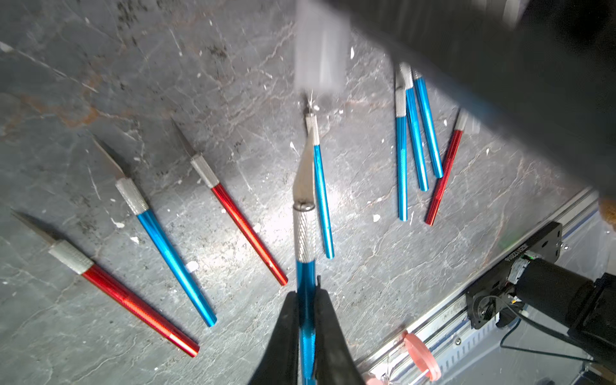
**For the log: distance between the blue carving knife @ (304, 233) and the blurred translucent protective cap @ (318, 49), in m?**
0.130 m

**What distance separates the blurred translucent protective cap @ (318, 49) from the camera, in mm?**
151 mm

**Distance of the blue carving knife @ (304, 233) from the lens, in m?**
0.073 m

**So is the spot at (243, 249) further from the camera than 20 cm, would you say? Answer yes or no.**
no

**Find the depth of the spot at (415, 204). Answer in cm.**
21.8 cm

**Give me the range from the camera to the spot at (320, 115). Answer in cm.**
16.2 cm

